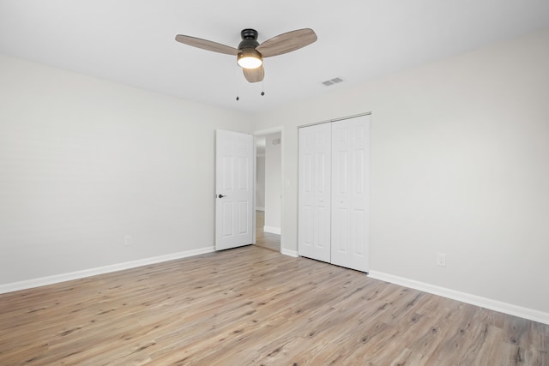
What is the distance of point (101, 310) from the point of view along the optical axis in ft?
8.29

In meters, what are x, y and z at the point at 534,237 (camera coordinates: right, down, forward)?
(2.41, 0.51, 2.42)

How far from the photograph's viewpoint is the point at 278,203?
22.1ft

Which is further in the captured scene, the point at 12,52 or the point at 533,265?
the point at 12,52

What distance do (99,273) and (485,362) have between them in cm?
419

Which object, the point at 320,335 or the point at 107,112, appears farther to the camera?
the point at 107,112

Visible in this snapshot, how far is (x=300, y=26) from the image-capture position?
2307mm

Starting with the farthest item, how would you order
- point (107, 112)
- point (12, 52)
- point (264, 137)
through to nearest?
1. point (264, 137)
2. point (107, 112)
3. point (12, 52)

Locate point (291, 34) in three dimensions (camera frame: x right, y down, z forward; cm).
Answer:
(13, -115, 202)

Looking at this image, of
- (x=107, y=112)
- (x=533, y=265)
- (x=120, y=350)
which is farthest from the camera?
(x=107, y=112)

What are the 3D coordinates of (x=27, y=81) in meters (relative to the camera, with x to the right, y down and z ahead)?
(-2.89, -1.19, 3.06)

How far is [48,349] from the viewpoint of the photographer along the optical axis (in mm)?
1933

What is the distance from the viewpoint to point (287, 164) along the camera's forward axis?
4633 millimetres

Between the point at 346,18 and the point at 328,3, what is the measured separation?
26cm

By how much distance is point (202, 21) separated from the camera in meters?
2.25

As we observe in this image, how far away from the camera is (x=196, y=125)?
4547 millimetres

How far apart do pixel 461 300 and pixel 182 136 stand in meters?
4.38

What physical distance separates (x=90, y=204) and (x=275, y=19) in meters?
3.24

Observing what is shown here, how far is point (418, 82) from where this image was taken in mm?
3115

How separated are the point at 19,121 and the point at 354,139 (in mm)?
4174

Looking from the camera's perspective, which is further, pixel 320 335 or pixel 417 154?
pixel 417 154

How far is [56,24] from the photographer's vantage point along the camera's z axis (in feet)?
7.61

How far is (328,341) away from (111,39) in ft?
11.0
